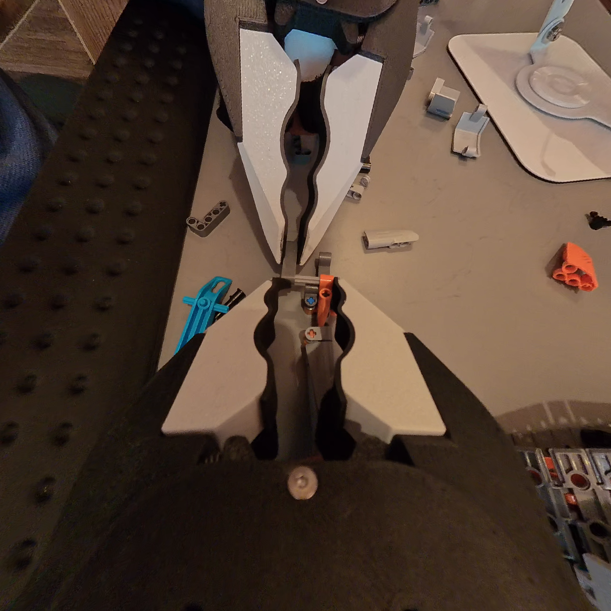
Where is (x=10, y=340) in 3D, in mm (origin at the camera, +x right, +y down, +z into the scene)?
(-152, 18, 132)

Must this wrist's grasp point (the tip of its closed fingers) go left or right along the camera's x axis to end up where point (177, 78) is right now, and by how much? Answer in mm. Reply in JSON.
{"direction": "left", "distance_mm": 108}

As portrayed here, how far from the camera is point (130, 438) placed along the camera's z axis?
60 mm

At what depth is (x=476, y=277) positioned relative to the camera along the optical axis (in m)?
0.19

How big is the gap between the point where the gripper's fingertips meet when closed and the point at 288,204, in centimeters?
8.2

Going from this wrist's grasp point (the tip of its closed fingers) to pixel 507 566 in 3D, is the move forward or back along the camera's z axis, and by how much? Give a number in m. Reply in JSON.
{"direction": "back", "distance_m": 0.113}

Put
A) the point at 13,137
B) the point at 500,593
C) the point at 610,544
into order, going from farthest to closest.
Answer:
1. the point at 13,137
2. the point at 610,544
3. the point at 500,593

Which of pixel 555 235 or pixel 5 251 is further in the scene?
pixel 555 235

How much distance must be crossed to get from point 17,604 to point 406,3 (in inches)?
8.22

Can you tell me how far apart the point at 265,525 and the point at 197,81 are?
30.2 centimetres

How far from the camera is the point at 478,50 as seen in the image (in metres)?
0.29

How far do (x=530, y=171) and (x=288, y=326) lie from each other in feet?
0.84

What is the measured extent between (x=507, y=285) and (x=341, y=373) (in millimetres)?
178

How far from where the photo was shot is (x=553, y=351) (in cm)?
17.0

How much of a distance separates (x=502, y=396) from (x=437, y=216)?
0.14 meters

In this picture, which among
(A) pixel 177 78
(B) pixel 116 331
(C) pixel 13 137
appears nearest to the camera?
(B) pixel 116 331

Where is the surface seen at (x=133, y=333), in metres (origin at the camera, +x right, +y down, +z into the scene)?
(-0.095, 0.016, 0.141)

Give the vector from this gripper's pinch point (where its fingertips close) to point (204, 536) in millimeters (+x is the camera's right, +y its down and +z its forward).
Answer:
(-17, 53, -110)

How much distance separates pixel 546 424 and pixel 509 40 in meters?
0.42

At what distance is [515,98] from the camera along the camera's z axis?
10.35 inches

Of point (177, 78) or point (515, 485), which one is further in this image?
point (177, 78)

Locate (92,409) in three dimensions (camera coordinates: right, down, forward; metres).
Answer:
(-0.102, 0.050, 0.123)

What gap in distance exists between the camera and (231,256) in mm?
181

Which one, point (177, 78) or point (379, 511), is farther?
point (177, 78)

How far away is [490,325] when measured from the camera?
0.17 m

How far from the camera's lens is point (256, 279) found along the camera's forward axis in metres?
0.18

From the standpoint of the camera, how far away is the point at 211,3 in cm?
10.2
